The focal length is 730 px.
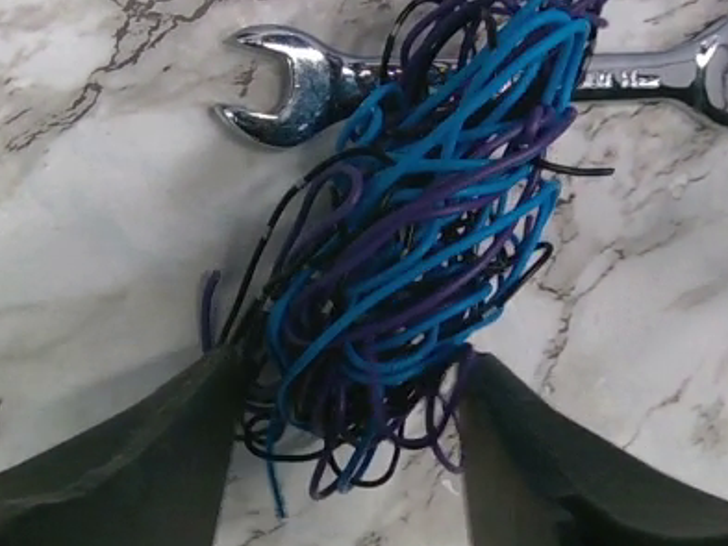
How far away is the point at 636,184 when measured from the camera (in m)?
0.192

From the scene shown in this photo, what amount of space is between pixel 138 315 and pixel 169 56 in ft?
0.177

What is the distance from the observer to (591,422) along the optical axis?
0.201 m

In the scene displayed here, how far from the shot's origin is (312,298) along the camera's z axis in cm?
12.7

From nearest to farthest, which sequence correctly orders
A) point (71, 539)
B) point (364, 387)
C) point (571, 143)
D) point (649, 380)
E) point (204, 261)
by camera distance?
point (71, 539) → point (364, 387) → point (204, 261) → point (571, 143) → point (649, 380)

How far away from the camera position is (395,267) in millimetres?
122

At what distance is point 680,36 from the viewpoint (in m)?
0.189

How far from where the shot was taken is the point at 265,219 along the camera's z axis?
0.526ft

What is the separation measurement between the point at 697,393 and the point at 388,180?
14.2cm

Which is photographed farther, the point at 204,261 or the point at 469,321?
the point at 204,261

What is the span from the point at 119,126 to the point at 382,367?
72 mm

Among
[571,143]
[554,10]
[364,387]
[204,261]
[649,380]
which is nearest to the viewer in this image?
[554,10]

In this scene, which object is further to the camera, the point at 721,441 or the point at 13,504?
the point at 721,441

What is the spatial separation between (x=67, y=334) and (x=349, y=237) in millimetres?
67

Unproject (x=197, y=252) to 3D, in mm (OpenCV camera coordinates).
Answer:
(-36, -4, 157)

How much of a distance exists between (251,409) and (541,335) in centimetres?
7.9

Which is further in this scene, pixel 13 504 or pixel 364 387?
pixel 364 387

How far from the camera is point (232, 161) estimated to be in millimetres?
156

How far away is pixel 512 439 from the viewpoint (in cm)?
9.5

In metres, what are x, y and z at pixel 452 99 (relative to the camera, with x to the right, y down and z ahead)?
(0.015, -0.030, 0.123)

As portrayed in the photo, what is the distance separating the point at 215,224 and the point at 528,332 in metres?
0.085

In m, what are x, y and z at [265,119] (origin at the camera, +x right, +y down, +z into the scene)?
(-0.021, -0.032, 0.154)

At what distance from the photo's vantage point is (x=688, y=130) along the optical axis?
19.4cm
